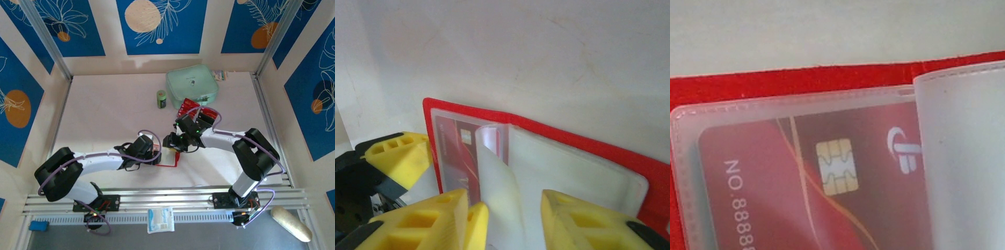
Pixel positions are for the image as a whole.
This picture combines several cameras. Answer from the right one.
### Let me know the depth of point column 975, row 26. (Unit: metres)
The distance from the camera to point column 975, row 26 is 0.127 metres.

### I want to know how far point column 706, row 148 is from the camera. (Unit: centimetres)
Measured from the camera, point column 706, row 148 is 8.0 centimetres away.

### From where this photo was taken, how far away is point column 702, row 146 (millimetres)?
The distance between the lens and point column 702, row 146 is 80 millimetres.

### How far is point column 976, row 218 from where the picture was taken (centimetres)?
Point column 976, row 218 sits 10.9 centimetres from the camera.

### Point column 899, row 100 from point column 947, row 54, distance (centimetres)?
Measured in 3D, the distance from point column 899, row 100 to point column 947, row 54 is 2.6 centimetres.

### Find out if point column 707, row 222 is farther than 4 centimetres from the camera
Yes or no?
Yes

